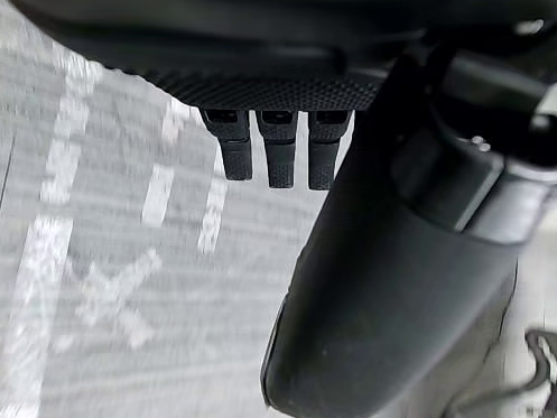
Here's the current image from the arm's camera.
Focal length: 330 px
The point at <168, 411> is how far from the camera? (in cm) 66.0 centimetres
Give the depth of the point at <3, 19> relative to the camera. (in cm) 49.9 centimetres
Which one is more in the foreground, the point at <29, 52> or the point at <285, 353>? the point at <285, 353>
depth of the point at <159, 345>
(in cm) 65.3 centimetres
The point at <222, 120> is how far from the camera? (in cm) 12.7 centimetres
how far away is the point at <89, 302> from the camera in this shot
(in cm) 58.2 centimetres
